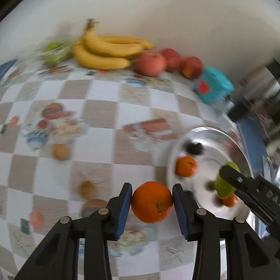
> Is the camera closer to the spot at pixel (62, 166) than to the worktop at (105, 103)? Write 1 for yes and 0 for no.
1
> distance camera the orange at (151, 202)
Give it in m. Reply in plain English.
The depth of the orange at (151, 202) is 0.101 m.
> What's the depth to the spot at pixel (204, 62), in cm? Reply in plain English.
The estimated depth of the spot at pixel (204, 62) from the camera is 40.4 cm.
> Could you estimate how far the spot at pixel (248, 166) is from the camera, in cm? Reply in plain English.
Measured from the camera, the spot at pixel (248, 166) is 23.5 cm away.
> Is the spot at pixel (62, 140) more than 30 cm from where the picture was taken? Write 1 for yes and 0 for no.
0
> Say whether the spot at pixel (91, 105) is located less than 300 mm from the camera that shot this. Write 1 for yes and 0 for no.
1
